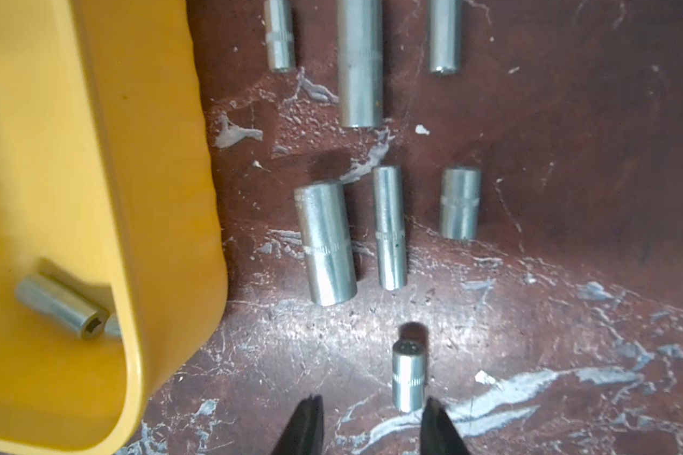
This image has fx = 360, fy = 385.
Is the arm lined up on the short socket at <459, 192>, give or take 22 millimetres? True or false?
false
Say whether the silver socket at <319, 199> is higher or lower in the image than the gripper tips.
The silver socket at <319, 199> is higher in the image.
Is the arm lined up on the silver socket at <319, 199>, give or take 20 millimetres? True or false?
false
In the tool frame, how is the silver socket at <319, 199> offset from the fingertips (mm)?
It's 20 millimetres to the left, 29 millimetres up and 66 millimetres forward.
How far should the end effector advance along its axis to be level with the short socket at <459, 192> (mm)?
Close to 59 millimetres.
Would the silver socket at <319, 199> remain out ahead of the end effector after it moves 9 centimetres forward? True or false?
false
